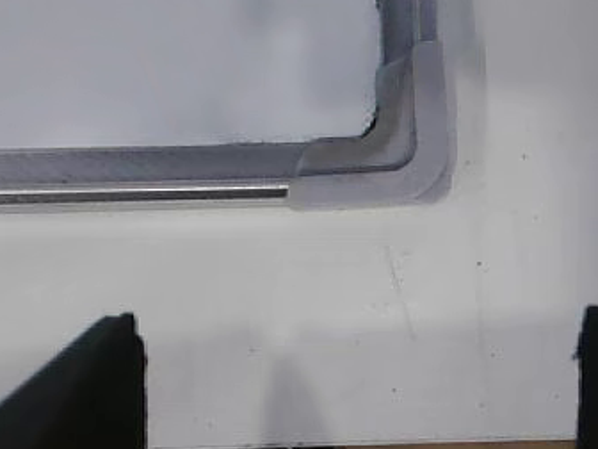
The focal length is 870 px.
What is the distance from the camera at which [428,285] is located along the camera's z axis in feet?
0.866

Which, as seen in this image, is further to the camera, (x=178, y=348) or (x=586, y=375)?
(x=178, y=348)

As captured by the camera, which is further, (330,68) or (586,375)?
(330,68)

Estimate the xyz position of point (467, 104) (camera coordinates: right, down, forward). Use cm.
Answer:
(5.2, -3.7, 26.7)

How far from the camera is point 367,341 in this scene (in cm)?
26.4

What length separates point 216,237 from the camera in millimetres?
269

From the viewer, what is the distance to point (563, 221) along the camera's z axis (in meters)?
0.262

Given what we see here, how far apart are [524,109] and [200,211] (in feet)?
0.343

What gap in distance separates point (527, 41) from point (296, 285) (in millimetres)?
104

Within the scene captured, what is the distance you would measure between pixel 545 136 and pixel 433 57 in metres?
0.045

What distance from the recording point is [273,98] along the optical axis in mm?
265

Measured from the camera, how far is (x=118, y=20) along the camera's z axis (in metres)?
0.271

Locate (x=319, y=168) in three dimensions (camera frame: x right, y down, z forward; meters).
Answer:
(0.006, -0.016, 0.253)

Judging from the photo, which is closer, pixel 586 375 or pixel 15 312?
pixel 586 375

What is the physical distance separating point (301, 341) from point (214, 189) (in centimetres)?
5.3

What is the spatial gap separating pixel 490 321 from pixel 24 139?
151 millimetres

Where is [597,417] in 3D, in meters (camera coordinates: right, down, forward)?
(0.038, 0.025, 0.111)

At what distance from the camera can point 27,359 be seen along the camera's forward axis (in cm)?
27.1

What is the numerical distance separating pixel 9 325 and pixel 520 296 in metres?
0.154

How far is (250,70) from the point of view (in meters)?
0.267

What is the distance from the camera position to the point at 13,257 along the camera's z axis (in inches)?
10.75
